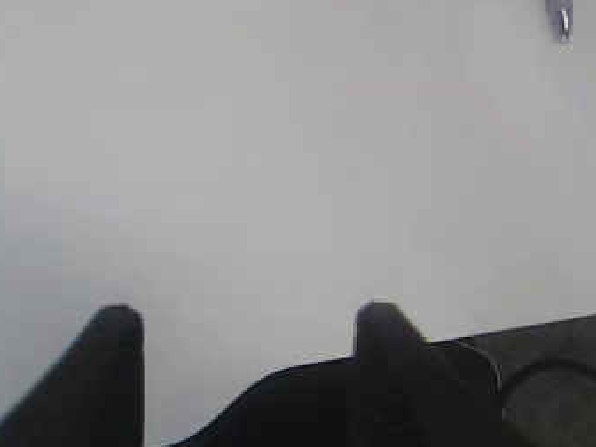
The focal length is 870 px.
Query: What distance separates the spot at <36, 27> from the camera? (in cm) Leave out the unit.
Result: 36.4
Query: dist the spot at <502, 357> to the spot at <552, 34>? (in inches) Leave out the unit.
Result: 38.2
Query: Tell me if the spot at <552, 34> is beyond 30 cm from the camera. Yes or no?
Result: yes
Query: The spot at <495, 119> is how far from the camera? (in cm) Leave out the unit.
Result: 42.3
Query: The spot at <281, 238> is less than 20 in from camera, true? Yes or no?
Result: yes
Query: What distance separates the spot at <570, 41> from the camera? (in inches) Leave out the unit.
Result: 17.0
